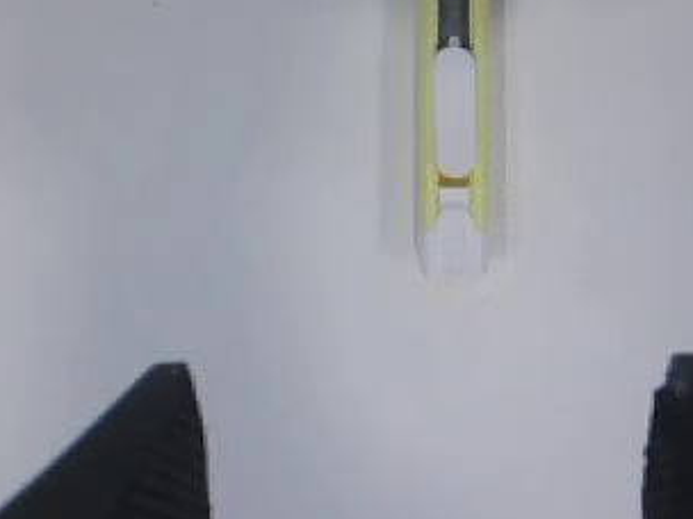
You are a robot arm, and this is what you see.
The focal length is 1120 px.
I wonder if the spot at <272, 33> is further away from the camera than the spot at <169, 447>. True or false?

True

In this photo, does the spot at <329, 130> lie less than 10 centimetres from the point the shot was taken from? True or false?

False

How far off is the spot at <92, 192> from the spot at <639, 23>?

12.8 centimetres

